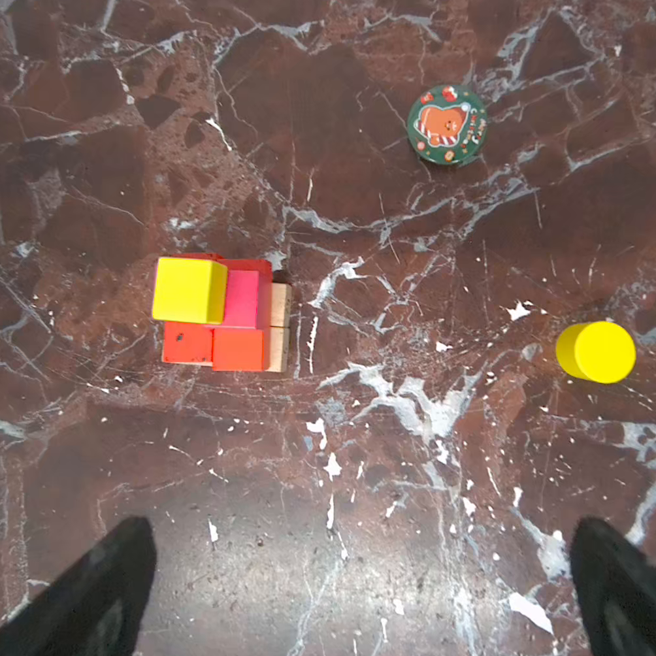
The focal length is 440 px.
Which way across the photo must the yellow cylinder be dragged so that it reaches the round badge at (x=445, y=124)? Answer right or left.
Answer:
Left
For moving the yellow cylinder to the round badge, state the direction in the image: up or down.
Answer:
Up
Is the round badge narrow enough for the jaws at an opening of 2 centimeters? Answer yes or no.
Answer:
No
